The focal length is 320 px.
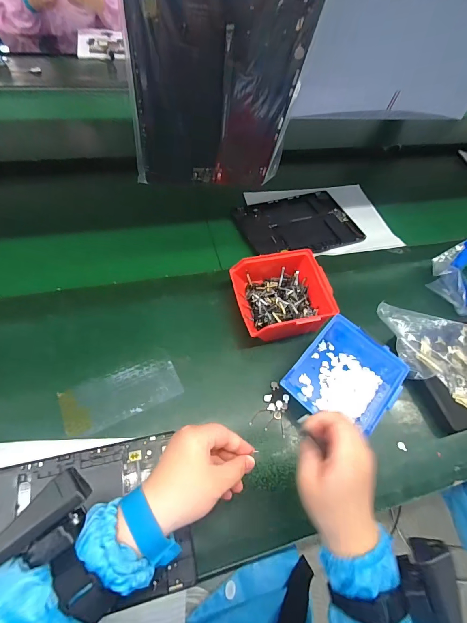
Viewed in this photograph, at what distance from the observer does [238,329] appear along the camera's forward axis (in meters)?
0.500

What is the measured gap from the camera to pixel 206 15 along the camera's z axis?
251mm

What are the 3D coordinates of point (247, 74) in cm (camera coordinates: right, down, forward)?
(1.3, -22.3, 29.7)

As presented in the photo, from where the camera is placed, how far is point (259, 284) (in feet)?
1.745

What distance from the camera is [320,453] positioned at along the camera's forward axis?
0.293 m

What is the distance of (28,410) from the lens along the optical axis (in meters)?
0.410

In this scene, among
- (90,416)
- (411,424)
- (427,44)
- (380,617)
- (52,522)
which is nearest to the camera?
(52,522)

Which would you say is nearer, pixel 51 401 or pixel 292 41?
pixel 292 41

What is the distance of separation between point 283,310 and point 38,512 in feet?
1.222

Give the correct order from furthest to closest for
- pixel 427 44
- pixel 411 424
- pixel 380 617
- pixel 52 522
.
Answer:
1. pixel 427 44
2. pixel 411 424
3. pixel 380 617
4. pixel 52 522

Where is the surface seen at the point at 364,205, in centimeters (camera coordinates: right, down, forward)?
(28.5, -23.0, 69.1)

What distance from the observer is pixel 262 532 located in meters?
0.371

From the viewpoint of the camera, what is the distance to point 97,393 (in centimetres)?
41.6

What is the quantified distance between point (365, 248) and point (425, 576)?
497 mm

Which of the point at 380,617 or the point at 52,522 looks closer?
the point at 52,522

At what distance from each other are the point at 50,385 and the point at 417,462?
1.662 feet

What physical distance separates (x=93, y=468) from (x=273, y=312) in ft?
1.024

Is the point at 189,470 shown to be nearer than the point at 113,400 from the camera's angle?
Yes

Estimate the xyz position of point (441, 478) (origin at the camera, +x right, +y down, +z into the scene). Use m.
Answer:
(0.277, 0.222, 0.421)

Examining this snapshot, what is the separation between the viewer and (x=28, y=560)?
0.230 metres

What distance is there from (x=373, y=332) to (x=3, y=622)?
1.824 ft

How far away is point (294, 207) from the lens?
662 mm

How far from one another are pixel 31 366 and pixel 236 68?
0.430 m
